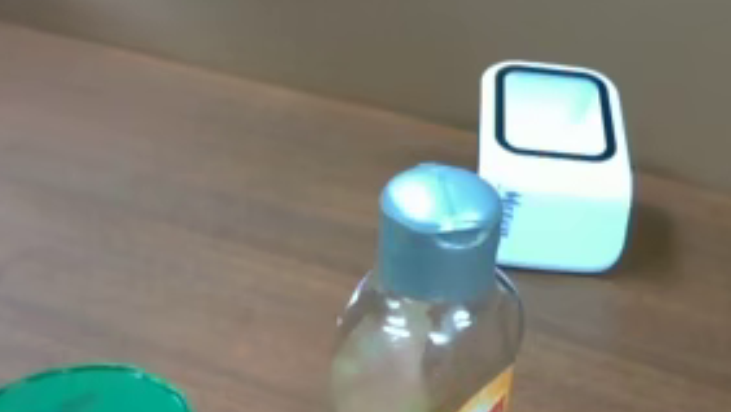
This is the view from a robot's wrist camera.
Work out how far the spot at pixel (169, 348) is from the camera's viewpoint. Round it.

0.41 meters

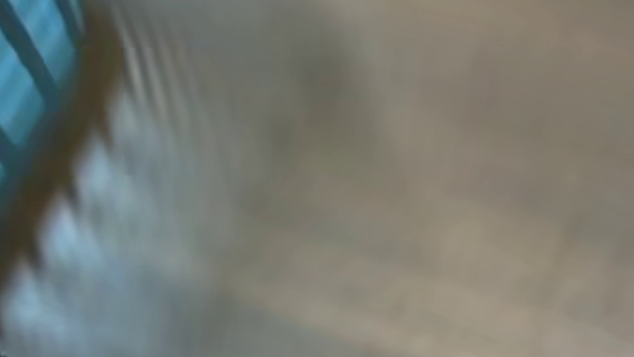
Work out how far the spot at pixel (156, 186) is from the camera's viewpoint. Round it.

0.35 meters

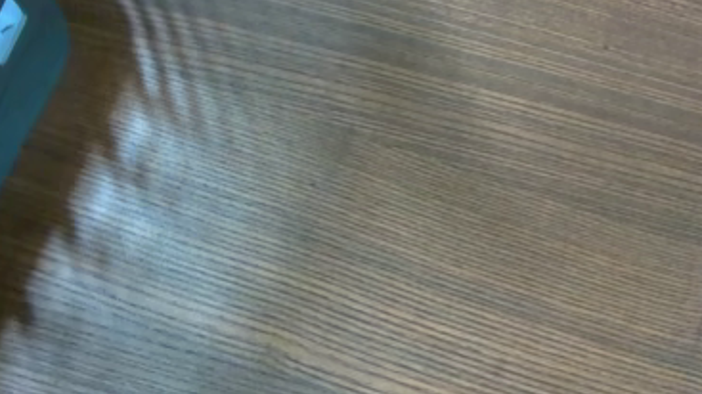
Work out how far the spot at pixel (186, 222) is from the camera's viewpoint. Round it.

0.26 meters

